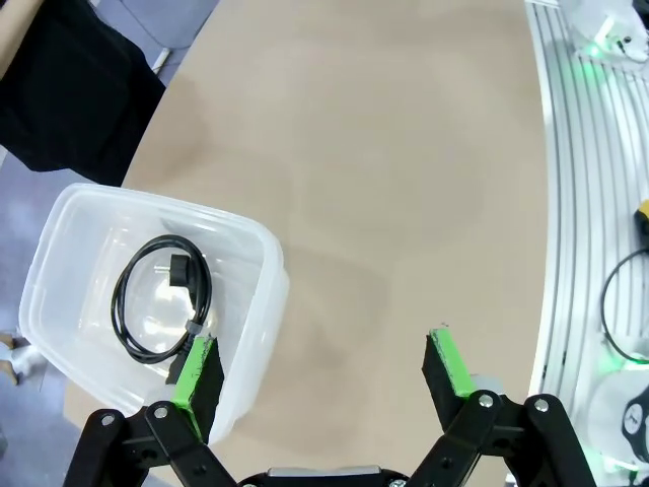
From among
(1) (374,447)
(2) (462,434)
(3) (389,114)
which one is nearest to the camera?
(2) (462,434)

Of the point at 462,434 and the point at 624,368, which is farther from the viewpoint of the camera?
the point at 624,368

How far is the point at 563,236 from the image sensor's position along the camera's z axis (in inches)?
19.67

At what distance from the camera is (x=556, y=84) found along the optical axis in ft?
1.889

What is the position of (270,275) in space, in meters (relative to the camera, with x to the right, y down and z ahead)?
(-0.044, 0.021, 0.301)

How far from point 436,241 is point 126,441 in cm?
36.4

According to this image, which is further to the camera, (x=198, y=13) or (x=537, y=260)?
(x=198, y=13)

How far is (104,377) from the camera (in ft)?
1.103

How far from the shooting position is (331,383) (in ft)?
1.218

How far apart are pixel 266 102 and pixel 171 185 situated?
180 mm

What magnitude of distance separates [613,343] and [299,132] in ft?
1.828

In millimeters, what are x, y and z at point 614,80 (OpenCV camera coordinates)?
(625, -364, 551)

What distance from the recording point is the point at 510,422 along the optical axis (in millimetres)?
89

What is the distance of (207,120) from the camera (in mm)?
515

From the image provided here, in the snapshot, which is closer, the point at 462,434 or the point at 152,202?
the point at 462,434

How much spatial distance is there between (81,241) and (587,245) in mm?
757

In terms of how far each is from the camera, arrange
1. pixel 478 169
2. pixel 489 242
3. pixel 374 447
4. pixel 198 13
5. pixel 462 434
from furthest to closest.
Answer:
pixel 198 13 → pixel 478 169 → pixel 489 242 → pixel 374 447 → pixel 462 434

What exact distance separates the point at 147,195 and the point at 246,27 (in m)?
0.407

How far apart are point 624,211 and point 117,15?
8.491 feet

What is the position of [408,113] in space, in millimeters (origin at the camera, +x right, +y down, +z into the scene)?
(110, -178, 449)

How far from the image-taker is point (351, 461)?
0.342m

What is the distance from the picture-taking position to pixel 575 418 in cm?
41.6

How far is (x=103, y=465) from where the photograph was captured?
0.229 feet
